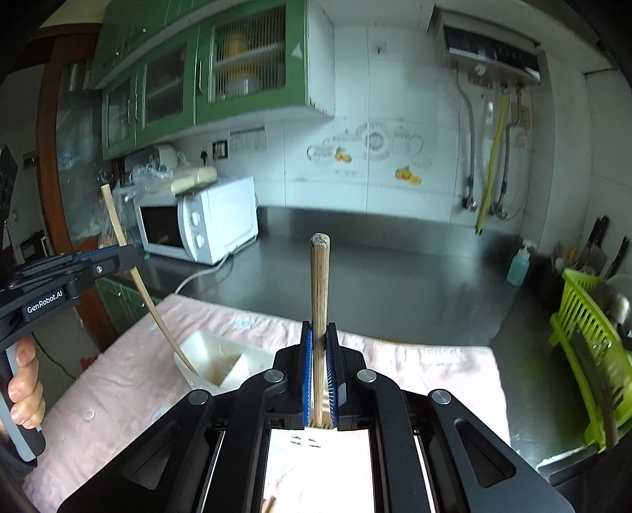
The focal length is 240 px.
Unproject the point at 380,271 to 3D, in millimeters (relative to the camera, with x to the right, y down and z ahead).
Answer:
(202, 8, 740)

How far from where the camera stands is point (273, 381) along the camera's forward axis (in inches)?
2.75

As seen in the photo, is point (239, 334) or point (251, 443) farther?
point (239, 334)

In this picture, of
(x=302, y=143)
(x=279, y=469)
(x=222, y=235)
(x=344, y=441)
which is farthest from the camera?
(x=302, y=143)

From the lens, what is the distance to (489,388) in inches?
12.27

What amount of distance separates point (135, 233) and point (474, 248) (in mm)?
1546

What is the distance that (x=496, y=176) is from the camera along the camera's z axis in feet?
2.153

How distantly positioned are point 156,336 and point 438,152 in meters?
1.017

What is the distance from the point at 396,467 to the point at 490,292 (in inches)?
30.77

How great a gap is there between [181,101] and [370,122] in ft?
2.194

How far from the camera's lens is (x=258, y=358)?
0.848 feet

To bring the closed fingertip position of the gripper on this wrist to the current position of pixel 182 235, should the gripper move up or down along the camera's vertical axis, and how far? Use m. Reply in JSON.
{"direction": "up", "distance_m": 0.146}

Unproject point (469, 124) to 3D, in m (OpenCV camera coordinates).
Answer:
(0.550, -0.514, 0.623)

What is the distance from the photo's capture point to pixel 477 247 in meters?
0.800

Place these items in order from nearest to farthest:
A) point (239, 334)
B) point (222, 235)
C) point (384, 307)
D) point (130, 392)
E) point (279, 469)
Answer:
1. point (279, 469)
2. point (130, 392)
3. point (239, 334)
4. point (384, 307)
5. point (222, 235)

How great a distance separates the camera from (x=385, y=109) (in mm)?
703

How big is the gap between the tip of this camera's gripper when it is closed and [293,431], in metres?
0.161

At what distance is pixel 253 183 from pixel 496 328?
951mm

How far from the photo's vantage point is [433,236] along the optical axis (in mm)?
846

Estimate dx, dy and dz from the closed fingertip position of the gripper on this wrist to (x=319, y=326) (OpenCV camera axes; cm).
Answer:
(0.1, -1.0, -1.8)

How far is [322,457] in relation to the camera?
9.77 inches

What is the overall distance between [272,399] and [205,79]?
82.6cm

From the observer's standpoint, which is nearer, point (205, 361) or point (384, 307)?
point (205, 361)

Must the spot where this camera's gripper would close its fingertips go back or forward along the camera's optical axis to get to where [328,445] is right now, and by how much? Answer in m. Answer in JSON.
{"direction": "forward", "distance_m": 0.090}

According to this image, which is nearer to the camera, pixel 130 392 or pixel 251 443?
pixel 251 443

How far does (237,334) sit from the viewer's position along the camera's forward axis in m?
0.472

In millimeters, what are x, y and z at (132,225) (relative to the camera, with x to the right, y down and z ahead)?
(-910, -214, 949)
